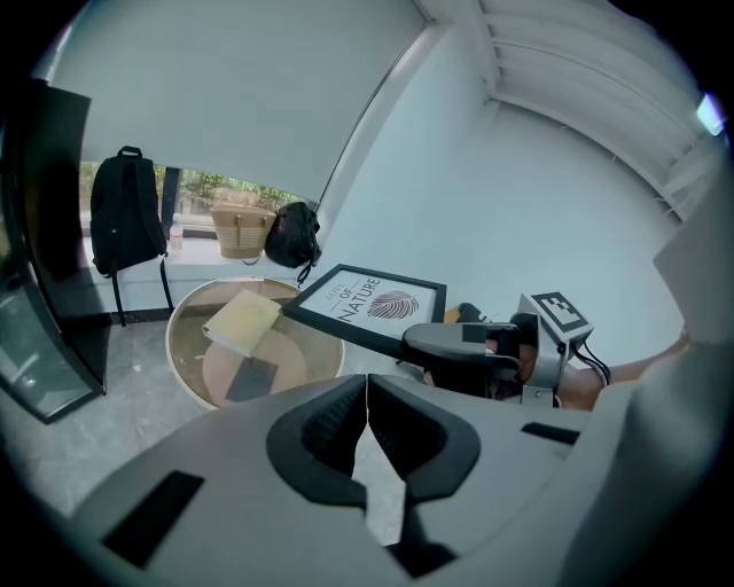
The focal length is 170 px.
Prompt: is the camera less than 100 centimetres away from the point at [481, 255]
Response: no

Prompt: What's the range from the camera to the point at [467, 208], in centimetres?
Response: 148.1

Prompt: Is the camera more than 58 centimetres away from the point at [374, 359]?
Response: yes

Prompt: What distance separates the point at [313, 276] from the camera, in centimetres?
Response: 131.3

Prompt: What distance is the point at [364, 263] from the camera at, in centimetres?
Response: 162.9

